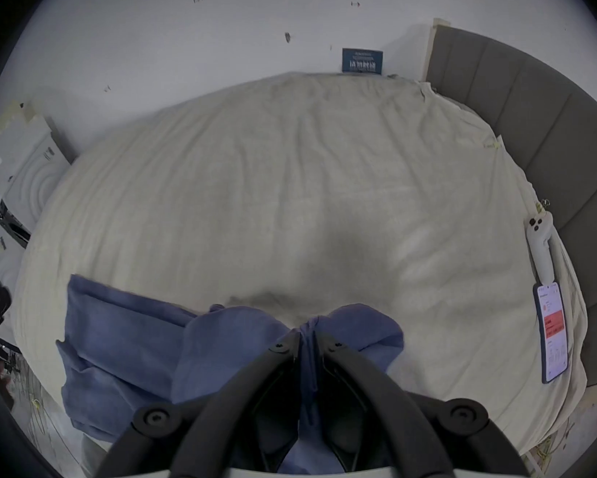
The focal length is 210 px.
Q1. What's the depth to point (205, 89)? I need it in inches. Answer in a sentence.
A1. In this image, the depth of point (205, 89) is roughly 28.9 inches.

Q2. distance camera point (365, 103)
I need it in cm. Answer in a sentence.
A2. Point (365, 103) lies at roughly 44.2 centimetres from the camera.

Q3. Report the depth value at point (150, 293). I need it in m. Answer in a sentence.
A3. The range from the camera to point (150, 293) is 0.238 metres.

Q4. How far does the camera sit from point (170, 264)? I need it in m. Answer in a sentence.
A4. Looking through the camera, point (170, 264) is about 0.258 metres away.

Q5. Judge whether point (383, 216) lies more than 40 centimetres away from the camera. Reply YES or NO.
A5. NO

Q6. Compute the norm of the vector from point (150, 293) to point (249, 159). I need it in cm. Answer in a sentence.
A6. From point (150, 293) to point (249, 159) it is 27.2 centimetres.

